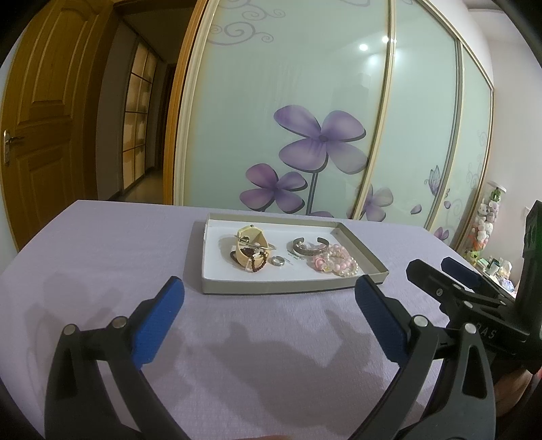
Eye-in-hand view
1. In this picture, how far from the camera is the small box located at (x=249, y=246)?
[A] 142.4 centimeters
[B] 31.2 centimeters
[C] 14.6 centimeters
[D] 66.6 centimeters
B
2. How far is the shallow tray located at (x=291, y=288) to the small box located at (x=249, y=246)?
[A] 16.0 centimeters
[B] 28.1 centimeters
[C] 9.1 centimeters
C
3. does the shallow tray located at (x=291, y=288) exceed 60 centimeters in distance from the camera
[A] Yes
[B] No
B
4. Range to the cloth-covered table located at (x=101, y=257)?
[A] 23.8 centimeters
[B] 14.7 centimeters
A
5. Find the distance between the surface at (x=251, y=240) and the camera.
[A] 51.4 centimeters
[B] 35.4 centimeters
B
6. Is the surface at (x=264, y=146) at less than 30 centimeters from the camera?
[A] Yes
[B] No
B
